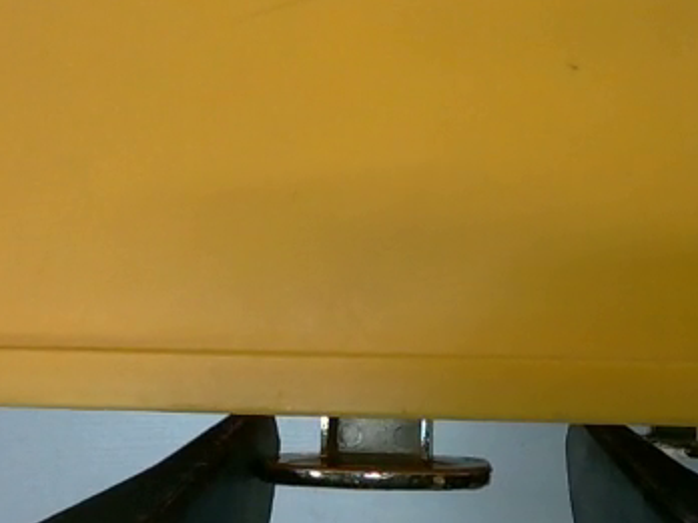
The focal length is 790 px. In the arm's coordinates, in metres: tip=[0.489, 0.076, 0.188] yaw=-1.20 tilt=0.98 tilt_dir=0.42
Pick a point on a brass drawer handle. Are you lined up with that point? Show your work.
Brass drawer handle: pixel (382, 463)
Where the gripper would land, going straight down: (418, 421)
Offset right in the image: about -0.003 m
Offset up in the image: about -0.006 m
Image right, in the arm's axes = (cos(yaw), sin(yaw)) = (cos(-1.20), sin(-1.20)) = (0.362, -0.932)
Image up, in the arm's axes = (-sin(yaw), cos(yaw)) = (0.932, 0.362)
Move = offset right * image right + offset up * image up = -0.003 * (0.362, -0.932) + (-0.006) * (0.932, 0.362) = (-0.007, 0.001) m
New position = tip + move = (0.489, 0.076) + (-0.007, 0.001) = (0.482, 0.077) m
Distance to move = sqrt((-0.007)^2 + 0.001^2) = 0.007 m
Lined up (within 0.02 m)? 0.007 < 0.02, so yes
